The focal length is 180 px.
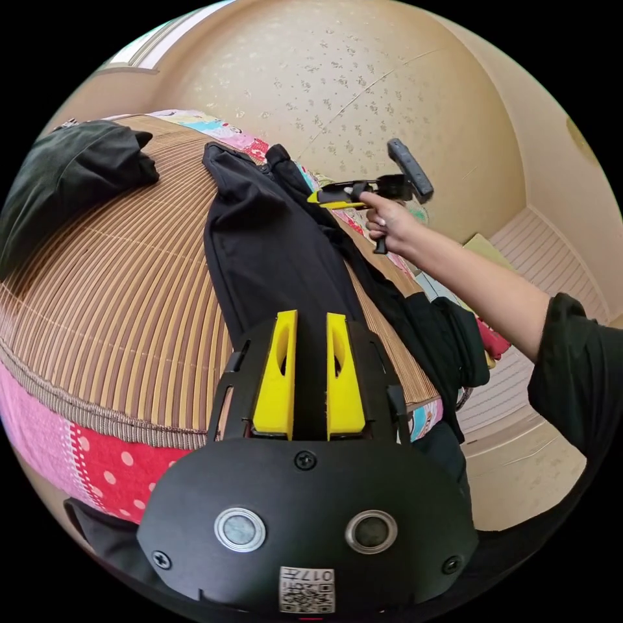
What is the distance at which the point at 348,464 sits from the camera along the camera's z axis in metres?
0.045

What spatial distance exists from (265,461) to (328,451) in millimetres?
20

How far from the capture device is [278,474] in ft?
0.137

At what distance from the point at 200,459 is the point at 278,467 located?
2.7 centimetres

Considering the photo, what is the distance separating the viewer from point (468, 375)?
0.676m

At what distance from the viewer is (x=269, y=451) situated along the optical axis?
48 millimetres

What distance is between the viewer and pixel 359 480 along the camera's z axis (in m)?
0.041

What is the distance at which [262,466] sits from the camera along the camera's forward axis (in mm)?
44

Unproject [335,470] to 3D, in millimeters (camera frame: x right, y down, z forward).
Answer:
(6, 46, 44)

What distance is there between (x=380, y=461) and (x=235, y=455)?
4.6 centimetres

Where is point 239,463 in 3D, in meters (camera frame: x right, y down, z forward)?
(-0.024, 0.045, 0.044)

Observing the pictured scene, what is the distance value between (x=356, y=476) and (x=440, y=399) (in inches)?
26.61

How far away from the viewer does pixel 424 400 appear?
424 mm

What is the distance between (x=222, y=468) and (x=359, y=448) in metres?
0.044

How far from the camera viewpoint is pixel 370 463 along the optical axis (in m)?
0.045

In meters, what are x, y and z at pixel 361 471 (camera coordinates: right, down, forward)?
(0.014, 0.047, 0.043)

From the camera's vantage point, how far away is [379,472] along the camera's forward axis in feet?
0.139
